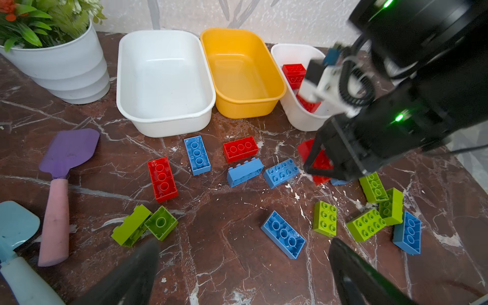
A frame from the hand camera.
Prompt: Relative to the gripper's fingertips, which is farther away, the blue brick at pixel (287, 238) or the red lego at pixel (160, 169)?
Response: red lego

Prompt: Which is closer to the fingertips of the gripper in this image, the yellow tub at pixel (249, 86) or the pink handle?
Response: pink handle

Prompt: In terms of the image's left and right, which way does the blue brick at pixel (287, 238) go to reach the white tub at pixel (165, 85)?
Response: left

Prompt: Vertically in the image, from the white tub at pixel (165, 85) to the pink handle: up or down?
Response: down

